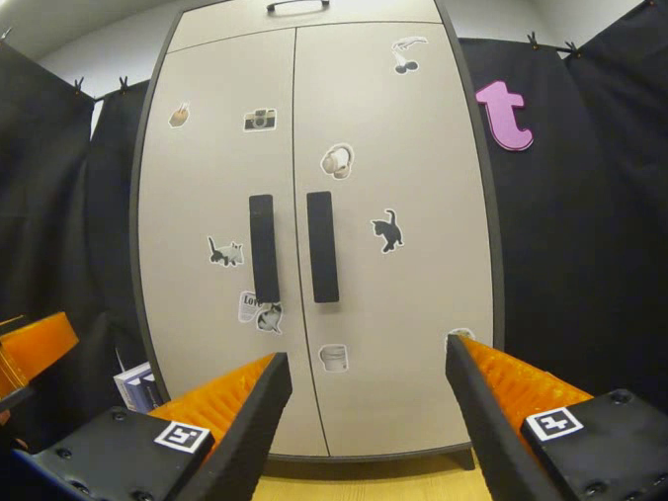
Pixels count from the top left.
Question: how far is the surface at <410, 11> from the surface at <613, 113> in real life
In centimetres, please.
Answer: 91.8 centimetres

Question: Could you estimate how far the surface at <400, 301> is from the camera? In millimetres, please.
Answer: 403 millimetres

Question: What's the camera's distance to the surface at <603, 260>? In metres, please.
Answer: 0.793 metres

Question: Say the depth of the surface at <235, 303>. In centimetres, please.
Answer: 42.5 centimetres

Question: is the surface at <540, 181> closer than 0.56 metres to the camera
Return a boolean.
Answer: false

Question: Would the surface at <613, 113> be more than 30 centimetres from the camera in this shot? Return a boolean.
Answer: true

